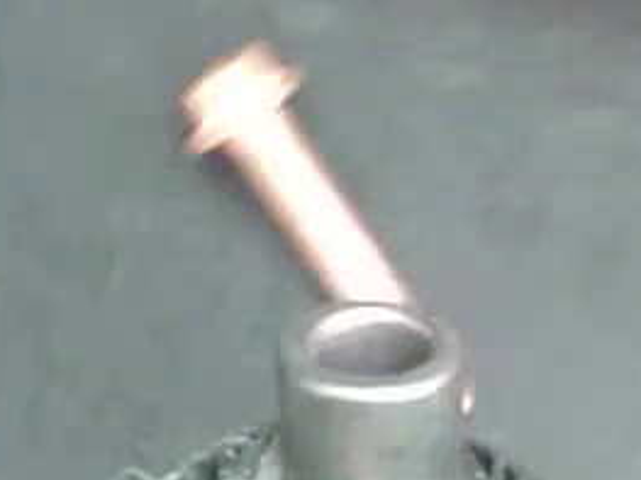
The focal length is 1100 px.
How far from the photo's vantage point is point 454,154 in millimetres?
196

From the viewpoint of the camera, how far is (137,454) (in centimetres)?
22.4

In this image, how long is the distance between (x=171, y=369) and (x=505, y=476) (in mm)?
107

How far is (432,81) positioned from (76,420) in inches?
3.86

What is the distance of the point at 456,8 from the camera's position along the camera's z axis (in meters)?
0.189

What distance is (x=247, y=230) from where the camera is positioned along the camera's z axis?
20.7cm

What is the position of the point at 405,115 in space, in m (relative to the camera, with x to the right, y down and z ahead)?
(0.015, -0.022, 0.196)

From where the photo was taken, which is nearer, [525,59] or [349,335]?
[349,335]

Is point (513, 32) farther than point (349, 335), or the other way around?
point (513, 32)

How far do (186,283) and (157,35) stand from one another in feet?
0.152

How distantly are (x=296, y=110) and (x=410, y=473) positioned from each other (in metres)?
0.097

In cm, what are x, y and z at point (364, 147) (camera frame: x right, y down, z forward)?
(0.8, -1.6, 19.6)

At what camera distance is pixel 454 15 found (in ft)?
0.622

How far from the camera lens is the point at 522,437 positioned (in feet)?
0.686

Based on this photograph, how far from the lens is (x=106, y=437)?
0.224 meters

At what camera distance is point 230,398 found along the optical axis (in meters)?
0.218

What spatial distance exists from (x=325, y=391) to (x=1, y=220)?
12.1 centimetres

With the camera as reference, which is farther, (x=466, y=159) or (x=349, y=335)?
(x=466, y=159)

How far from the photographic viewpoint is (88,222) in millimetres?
211

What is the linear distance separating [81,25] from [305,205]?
51 mm

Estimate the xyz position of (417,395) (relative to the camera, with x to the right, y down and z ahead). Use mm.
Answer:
(10, 16, 110)
